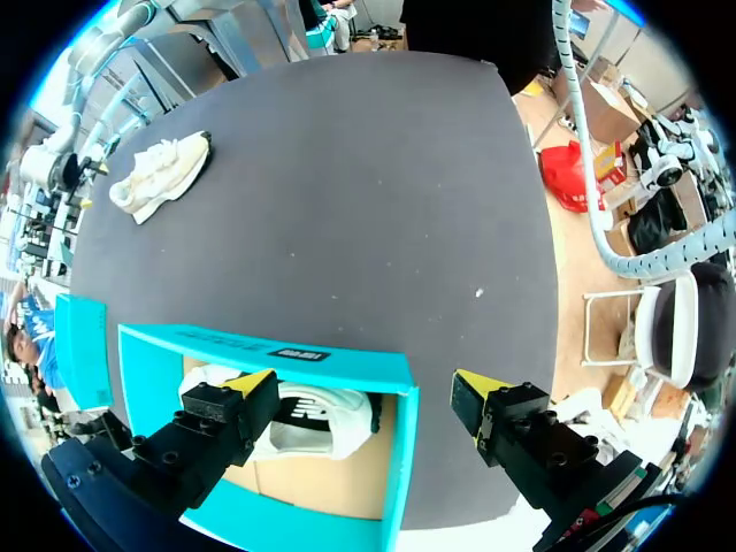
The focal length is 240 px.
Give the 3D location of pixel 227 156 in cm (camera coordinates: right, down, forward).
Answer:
(-26.9, -24.2, 37.1)

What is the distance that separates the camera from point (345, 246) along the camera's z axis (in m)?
0.32

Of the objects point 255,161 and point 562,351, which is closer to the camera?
point 255,161

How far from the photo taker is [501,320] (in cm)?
28.5

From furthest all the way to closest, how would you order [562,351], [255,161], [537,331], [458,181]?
[562,351], [255,161], [458,181], [537,331]

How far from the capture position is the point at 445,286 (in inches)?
11.78

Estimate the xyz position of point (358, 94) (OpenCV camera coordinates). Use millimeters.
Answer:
(-15, -352, 361)

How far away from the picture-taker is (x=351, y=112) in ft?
1.16

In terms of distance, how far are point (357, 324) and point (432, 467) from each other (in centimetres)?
24.0

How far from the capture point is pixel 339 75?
0.38 metres

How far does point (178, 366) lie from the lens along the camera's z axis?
0.31 meters

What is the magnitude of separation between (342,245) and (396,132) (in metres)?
0.21

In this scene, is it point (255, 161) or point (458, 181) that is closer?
point (458, 181)

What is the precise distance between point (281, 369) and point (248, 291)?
196mm

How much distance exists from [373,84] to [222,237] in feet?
1.32

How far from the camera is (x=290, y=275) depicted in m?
0.32

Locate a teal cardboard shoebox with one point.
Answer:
[208, 346]

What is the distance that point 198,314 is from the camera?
0.33 meters
